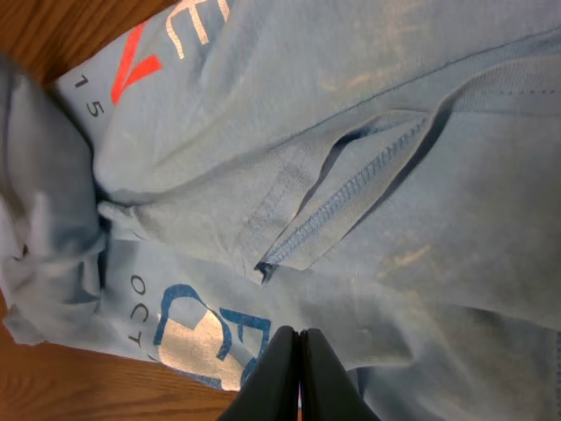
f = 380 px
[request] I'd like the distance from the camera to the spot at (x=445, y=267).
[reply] 5.3 in.
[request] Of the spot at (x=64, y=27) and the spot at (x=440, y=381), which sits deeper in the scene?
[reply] The spot at (x=64, y=27).
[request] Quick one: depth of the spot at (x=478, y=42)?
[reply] 4.8 in.
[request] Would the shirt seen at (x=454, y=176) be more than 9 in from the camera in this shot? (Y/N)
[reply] N.
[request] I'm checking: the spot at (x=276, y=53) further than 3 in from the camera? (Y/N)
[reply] Y.
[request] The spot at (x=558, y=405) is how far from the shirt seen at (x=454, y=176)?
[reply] 3.4 in.
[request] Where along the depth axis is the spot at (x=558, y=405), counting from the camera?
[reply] 5.0 in.
